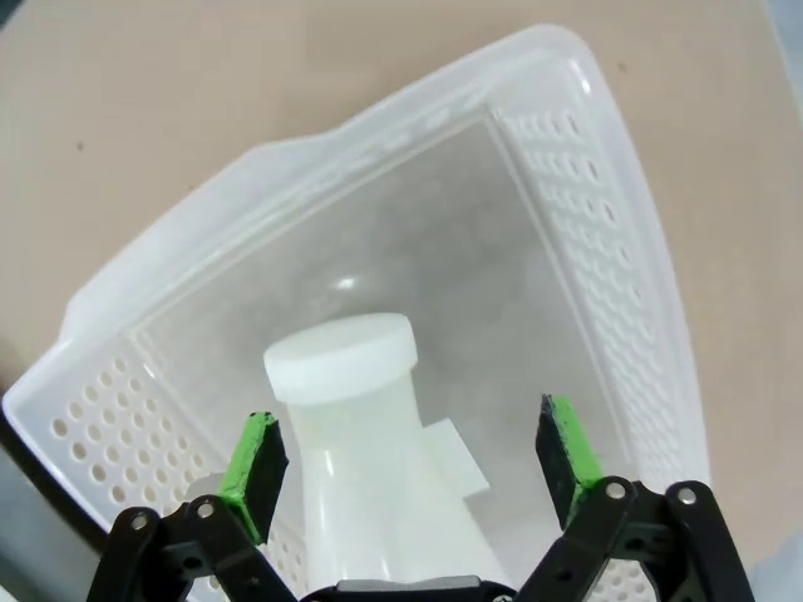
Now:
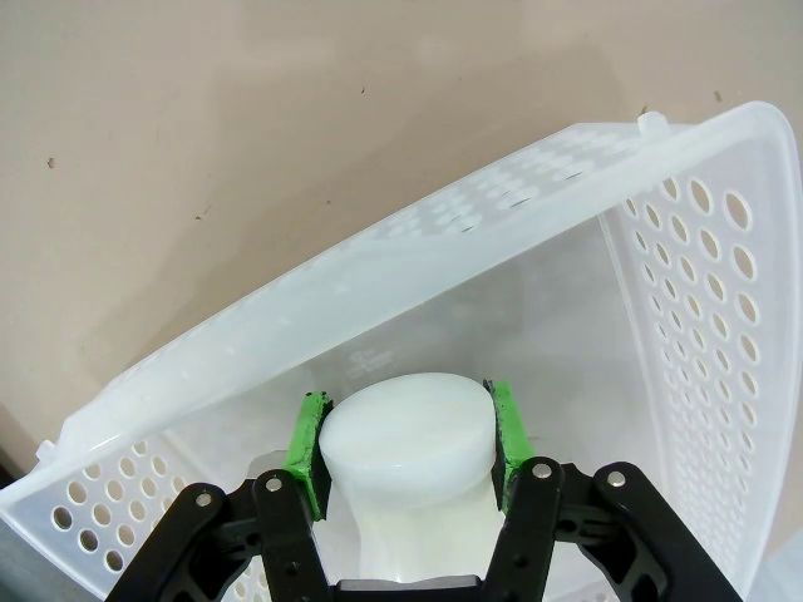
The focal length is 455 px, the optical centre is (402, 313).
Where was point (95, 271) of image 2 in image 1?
[108, 234]
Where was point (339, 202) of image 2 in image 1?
hidden
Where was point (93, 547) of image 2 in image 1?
[82, 457]
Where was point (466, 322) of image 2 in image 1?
[401, 271]
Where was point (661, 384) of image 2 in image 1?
[598, 336]
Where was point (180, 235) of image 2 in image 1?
[174, 202]
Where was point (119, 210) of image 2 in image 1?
[129, 184]
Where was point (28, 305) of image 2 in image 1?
[51, 267]
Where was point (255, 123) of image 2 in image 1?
[230, 114]
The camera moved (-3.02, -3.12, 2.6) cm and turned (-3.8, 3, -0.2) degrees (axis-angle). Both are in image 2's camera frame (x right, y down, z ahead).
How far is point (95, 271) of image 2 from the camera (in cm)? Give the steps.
Match in image 1: (108, 234)
Lens distortion: too large to triangulate
Estimated depth ≈ 13.3 cm
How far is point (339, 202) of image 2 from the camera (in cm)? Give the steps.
Match in image 1: hidden, so can't triangulate
Estimated depth ≈ 12.9 cm
